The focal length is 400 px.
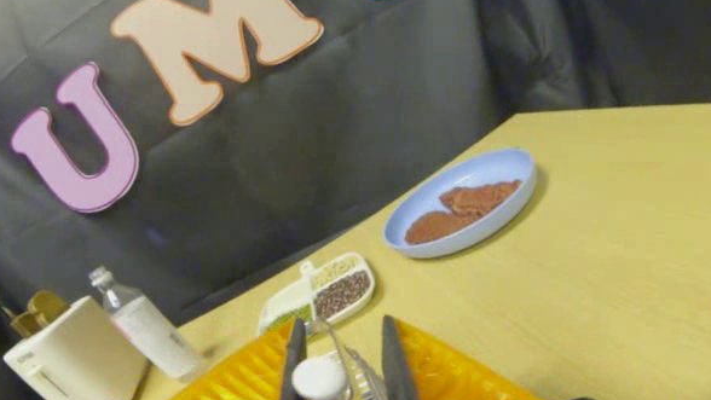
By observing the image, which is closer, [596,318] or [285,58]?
[596,318]

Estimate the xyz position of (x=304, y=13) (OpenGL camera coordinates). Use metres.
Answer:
(-0.101, 0.418, -0.694)

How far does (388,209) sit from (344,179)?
176 mm

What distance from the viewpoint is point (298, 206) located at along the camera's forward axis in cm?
79.3

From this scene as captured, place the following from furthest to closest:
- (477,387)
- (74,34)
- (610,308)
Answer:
(74,34) → (610,308) → (477,387)

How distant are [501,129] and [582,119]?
20.7cm

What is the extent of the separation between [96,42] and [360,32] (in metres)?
0.565

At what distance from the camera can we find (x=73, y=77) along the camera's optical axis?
0.650 metres

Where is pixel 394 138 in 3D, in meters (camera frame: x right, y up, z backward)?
(0.076, 0.136, -0.754)

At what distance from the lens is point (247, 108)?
731mm

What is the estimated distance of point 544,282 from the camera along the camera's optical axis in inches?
10.97

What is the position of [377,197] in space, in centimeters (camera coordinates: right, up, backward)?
(4.5, 0.5, -79.1)

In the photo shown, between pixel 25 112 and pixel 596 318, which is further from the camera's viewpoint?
pixel 25 112

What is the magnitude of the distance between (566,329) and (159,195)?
2.510 feet

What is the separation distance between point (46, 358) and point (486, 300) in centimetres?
50.7

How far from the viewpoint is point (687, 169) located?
27.2cm

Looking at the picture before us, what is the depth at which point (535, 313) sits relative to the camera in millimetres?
253

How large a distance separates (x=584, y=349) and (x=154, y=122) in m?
0.799

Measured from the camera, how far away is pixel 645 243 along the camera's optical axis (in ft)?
0.792

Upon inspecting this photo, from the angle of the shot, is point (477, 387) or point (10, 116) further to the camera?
point (10, 116)

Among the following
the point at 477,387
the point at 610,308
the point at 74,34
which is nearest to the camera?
the point at 477,387

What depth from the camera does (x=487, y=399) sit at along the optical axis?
0.092 metres

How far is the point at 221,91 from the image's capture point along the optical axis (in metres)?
0.715
